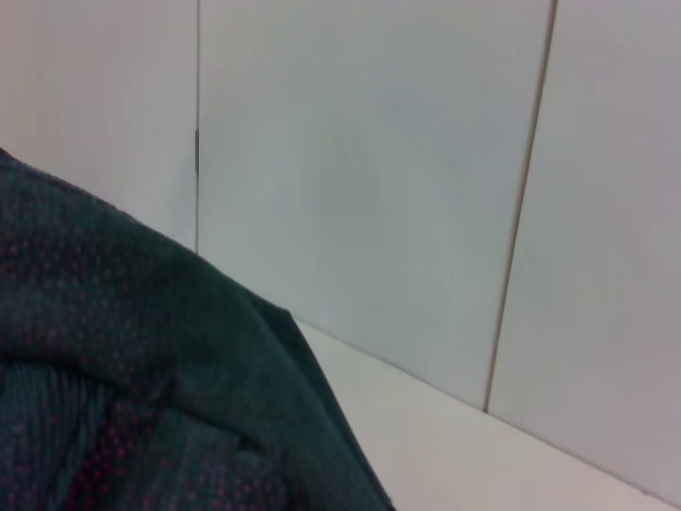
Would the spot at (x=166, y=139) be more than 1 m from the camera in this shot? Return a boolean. false
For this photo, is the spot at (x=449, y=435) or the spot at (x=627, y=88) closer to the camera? the spot at (x=627, y=88)
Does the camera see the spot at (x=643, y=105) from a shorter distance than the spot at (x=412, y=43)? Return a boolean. true
